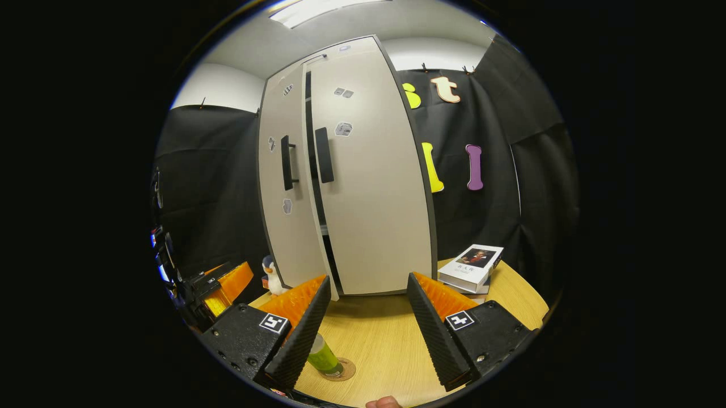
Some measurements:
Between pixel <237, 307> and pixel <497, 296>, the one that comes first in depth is pixel <237, 307>.
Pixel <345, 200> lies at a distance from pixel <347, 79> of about 0.349m.
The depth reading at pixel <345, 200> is 0.370m.
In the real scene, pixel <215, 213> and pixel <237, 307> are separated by 0.779m, point to point.
